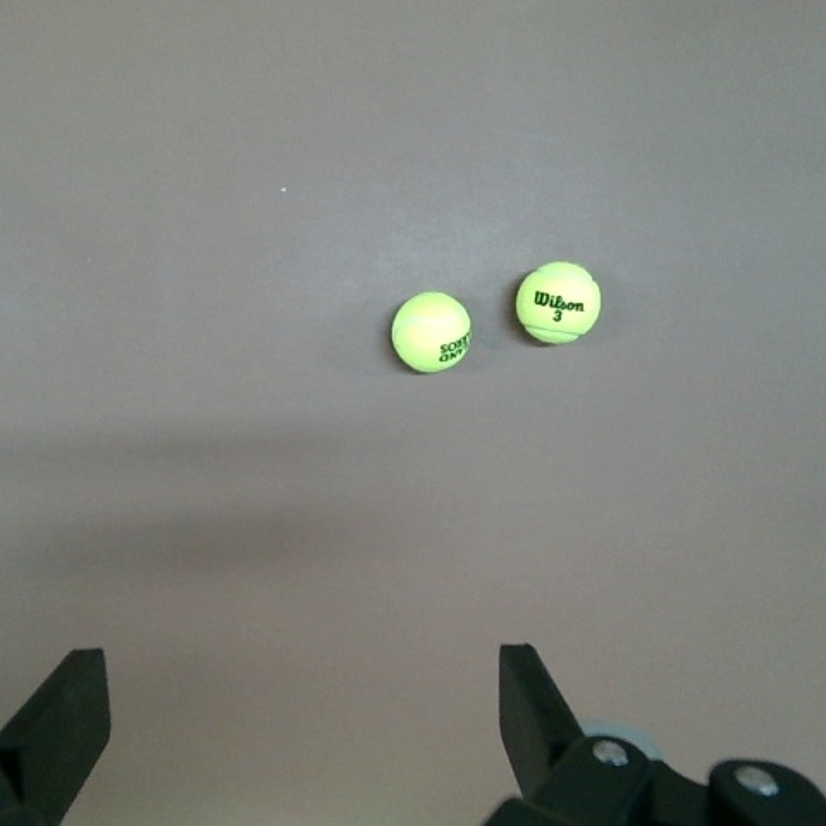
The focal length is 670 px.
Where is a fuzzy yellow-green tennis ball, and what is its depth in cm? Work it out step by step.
Position in the image: (431, 334)
Edge pixels: (431, 293), (431, 372)
Apparent span = 372 − 293 = 79 px
True span ≈ 6.6 cm
Depth = focal length × true span / apparent span = 670 × 6.6 / 79 = 56.0 cm
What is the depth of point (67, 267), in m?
0.594
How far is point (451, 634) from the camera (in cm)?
63.9
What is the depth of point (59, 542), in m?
0.625
